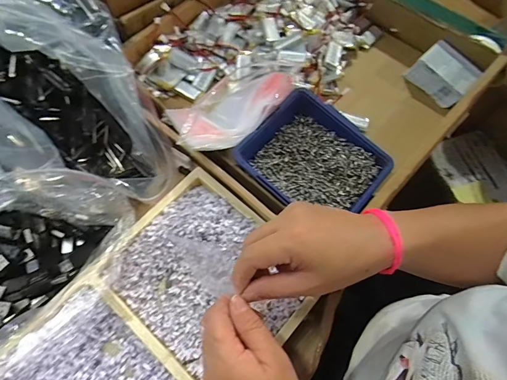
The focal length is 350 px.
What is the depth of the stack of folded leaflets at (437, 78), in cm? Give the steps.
Edge pixels: (421, 56), (466, 93)
Physical size: about 7.7 cm
Apparent size = sqrt((466 - 421)^2 + (93 - 56)^2) = 58 px
Depth = focal length * physical size / apparent size = 350 * 7.7 / 58 = 46.5 cm
